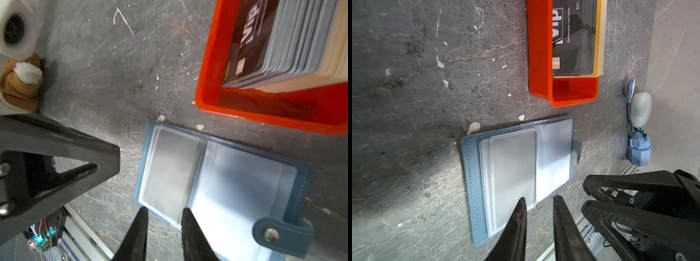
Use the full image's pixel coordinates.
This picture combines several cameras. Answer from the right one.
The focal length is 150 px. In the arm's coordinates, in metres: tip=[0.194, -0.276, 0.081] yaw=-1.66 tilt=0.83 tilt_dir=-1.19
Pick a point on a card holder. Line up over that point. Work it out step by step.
Card holder: pixel (472, 162)
Going straight down, the gripper lands at: (495, 175)
Offset right in the image ~ -0.017 m
Offset up in the image ~ 0.016 m
Image right, in the arm's axes = (cos(yaw), sin(yaw)) = (cos(-1.66), sin(-1.66)) = (-0.089, -0.996)
Image up, in the arm's axes = (-sin(yaw), cos(yaw)) = (0.996, -0.089)
Move = offset right * image right + offset up * image up = -0.017 * (-0.089, -0.996) + 0.016 * (0.996, -0.089) = (0.017, 0.016) m
New position = tip + move = (0.194, -0.276) + (0.017, 0.016) = (0.211, -0.260) m
Length of the move = sqrt(0.017**2 + 0.016**2) = 0.023 m
Lined up already (within 0.02 m)? 0.023 >= 0.02, so no
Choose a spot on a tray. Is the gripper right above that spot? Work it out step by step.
Tray: pixel (539, 67)
Going straight down, the gripper lands at: (495, 175)
Offset right in the image ~ 0.040 m
Offset up in the image ~ 0.094 m
Image right, in the arm's axes = (cos(yaw), sin(yaw)) = (cos(-1.66), sin(-1.66)) = (-0.089, -0.996)
Image up, in the arm's axes = (-sin(yaw), cos(yaw)) = (0.996, -0.089)
Move = offset right * image right + offset up * image up = 0.040 * (-0.089, -0.996) + 0.094 * (0.996, -0.089) = (0.090, -0.048) m
New position = tip + move = (0.194, -0.276) + (0.090, -0.048) = (0.284, -0.324) m
Length of the move = sqrt(0.090**2 + (-0.048)**2) = 0.102 m
Lined up (within 0.02 m)? 0.102 >= 0.02, so no
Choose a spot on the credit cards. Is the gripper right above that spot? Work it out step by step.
Credit cards: pixel (572, 45)
Going straight down, the gripper lands at: (495, 175)
Offset right in the image ~ 0.073 m
Offset up in the image ~ 0.118 m
Image right, in the arm's axes = (cos(yaw), sin(yaw)) = (cos(-1.66), sin(-1.66)) = (-0.089, -0.996)
Image up, in the arm's axes = (-sin(yaw), cos(yaw)) = (0.996, -0.089)
Move = offset right * image right + offset up * image up = 0.073 * (-0.089, -0.996) + 0.118 * (0.996, -0.089) = (0.111, -0.083) m
New position = tip + move = (0.194, -0.276) + (0.111, -0.083) = (0.305, -0.359) m
Length of the move = sqrt(0.111**2 + (-0.083)**2) = 0.139 m
Lined up (within 0.02 m)? 0.139 >= 0.02, so no
